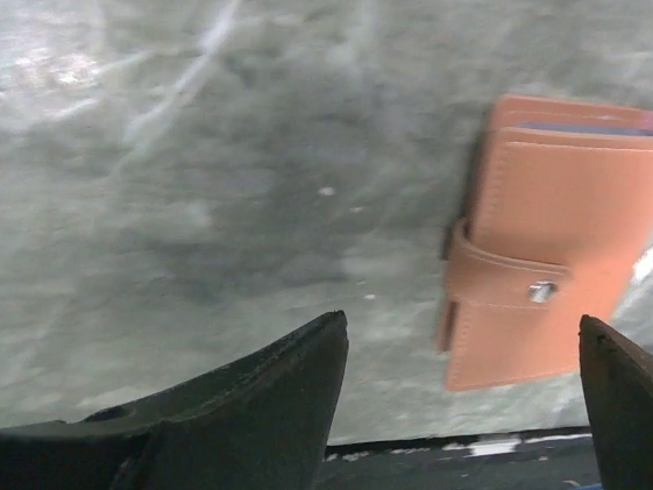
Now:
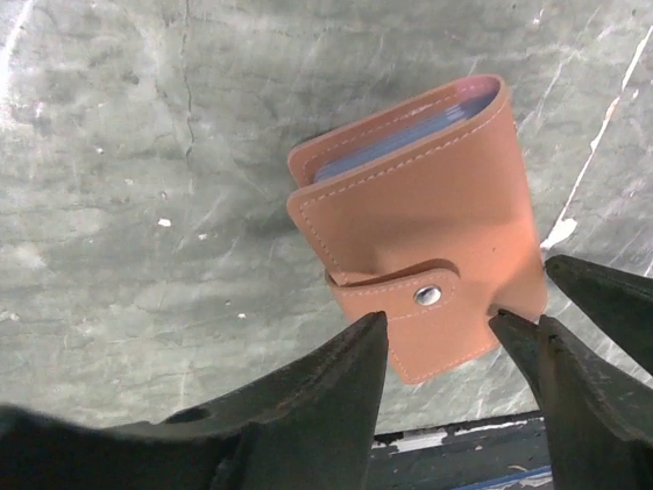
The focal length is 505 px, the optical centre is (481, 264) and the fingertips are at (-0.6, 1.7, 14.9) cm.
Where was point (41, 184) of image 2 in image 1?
[229, 139]
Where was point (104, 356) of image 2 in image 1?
[235, 326]
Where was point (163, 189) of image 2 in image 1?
[335, 156]
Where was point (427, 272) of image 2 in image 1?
[552, 266]
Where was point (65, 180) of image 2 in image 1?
[252, 137]
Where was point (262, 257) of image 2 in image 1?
[404, 238]
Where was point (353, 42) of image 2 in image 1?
[540, 25]
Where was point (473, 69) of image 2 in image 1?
[637, 66]
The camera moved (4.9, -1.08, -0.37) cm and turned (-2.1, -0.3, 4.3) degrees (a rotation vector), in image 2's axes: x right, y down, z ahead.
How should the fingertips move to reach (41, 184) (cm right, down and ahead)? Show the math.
In image 1: (229, 139)
Lens distortion: small
With the camera's turn undone = (229, 139) rotated by (2.1, 0.3, -4.3) degrees = (221, 139)
Parallax in x = 221 - 41 = 180 px
Pixels from centre = 221 - 481 = -260 px
Depth = (focal length * move right - pixels from centre * move ahead) / parallax = (505 * 4.9 - (-260) * (-0.37)) / 180 = (2474.5 - 96.2) / 180 = 2378.3 / 180 = 13.2 cm
Right of the camera: about -11.7 cm
Down from the camera: about -2.1 cm
Offset = (right, down, depth) - fingertips = (-11.7, -2.1, 13.2) - (-0.6, 1.7, 14.9) = (-11.1, -3.8, -1.7) cm
Between the fingers? no
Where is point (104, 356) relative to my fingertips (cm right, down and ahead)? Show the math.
In image 1: (235, 326)
Lens distortion: small
With the camera's turn undone = (235, 326) rotated by (2.1, 0.3, -4.3) degrees = (244, 325)
Parallax in x = 244 - 104 = 140 px
Pixels from centre = 244 - 481 = -237 px
Depth = (focal length * move right - pixels from centre * move ahead) / parallax = (505 * 4.9 - (-237) * (-0.37)) / 140 = (2474.5 - 87.69) / 140 = 2386.81 / 140 = 17.0 cm
Right of the camera: about -12.9 cm
Down from the camera: about 3.1 cm
Offset = (right, down, depth) - fingertips = (-12.9, 3.1, 17.0) - (-0.6, 1.7, 14.9) = (-12.3, 1.4, 2.1) cm
Between the fingers? no
